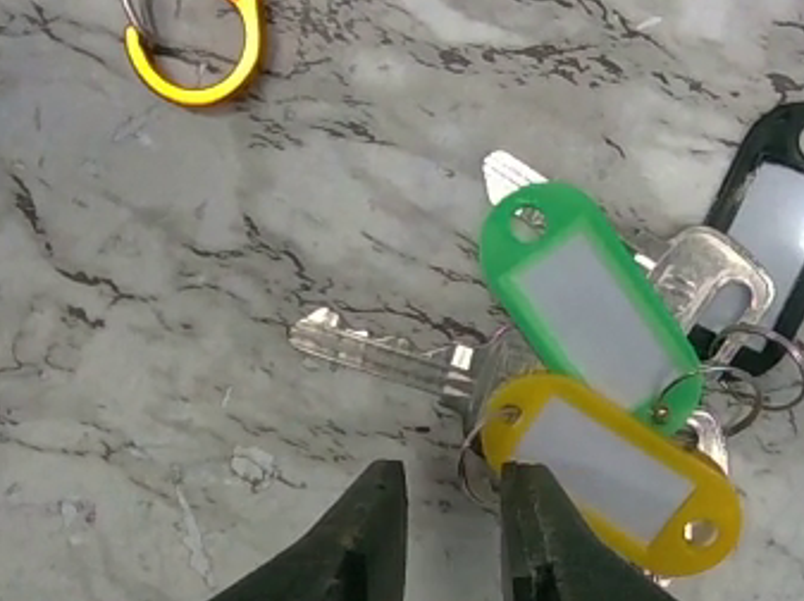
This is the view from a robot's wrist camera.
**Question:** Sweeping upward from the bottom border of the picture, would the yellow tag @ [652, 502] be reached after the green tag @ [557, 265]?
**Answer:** no

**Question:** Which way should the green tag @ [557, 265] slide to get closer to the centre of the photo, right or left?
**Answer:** left

